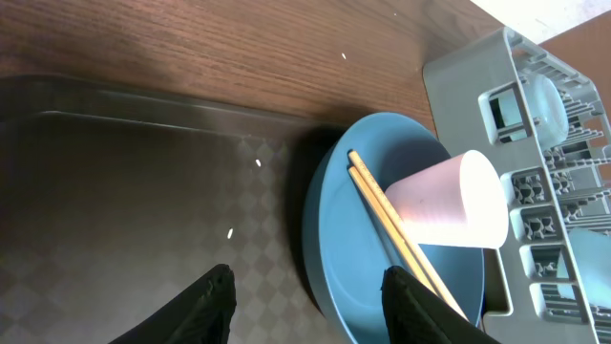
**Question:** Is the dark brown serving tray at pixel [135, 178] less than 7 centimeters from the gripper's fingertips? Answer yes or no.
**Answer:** no

